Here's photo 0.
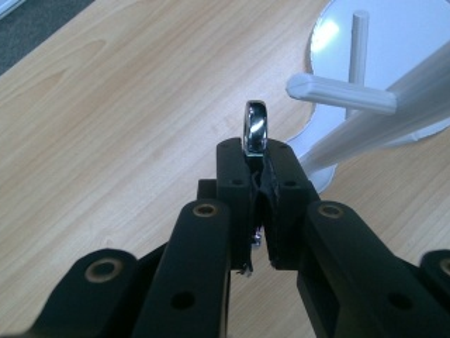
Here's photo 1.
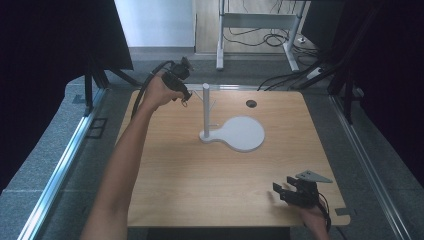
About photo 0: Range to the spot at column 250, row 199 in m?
0.092 m
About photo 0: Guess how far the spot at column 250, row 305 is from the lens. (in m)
0.283 m
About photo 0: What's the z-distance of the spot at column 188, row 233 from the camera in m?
0.070 m
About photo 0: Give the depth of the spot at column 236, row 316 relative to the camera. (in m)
0.281 m
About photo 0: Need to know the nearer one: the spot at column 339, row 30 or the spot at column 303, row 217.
the spot at column 303, row 217
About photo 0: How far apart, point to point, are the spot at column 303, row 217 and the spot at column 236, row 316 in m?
0.231 m
